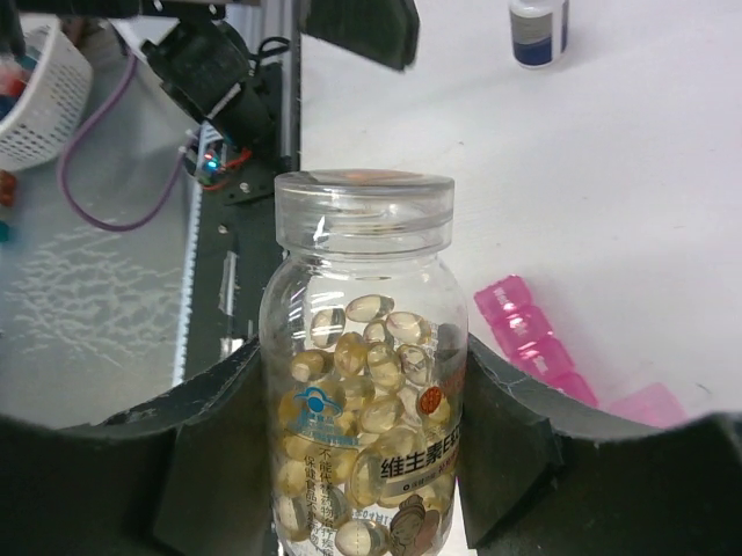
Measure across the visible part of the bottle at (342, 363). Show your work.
True size ≈ 4.5 cm
Endpoints: (264, 363), (464, 363)
Size in pixels = 464 − 264 = 200 px
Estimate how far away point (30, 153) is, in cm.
64.3
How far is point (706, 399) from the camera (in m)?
0.301
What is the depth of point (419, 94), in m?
0.479
